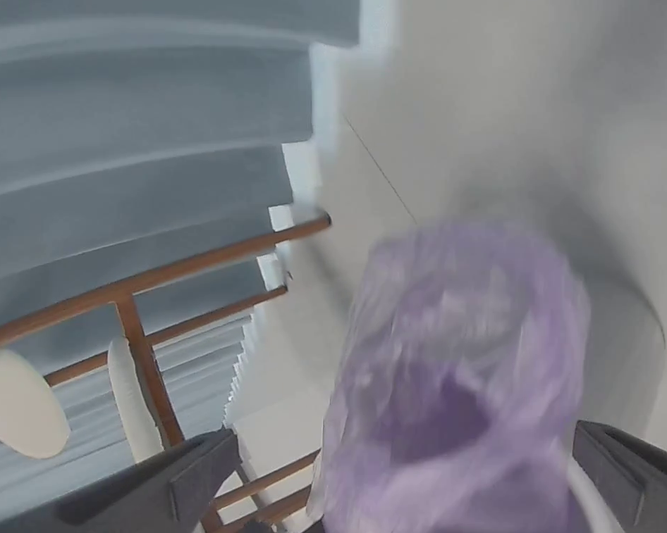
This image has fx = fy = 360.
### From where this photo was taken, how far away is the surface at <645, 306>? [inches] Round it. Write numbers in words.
ten inches

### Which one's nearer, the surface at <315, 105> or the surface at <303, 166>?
the surface at <315, 105>

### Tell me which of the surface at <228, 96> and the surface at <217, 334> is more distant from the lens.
the surface at <217, 334>

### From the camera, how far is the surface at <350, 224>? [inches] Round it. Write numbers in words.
twenty-six inches

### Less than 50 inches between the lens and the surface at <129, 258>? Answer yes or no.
yes

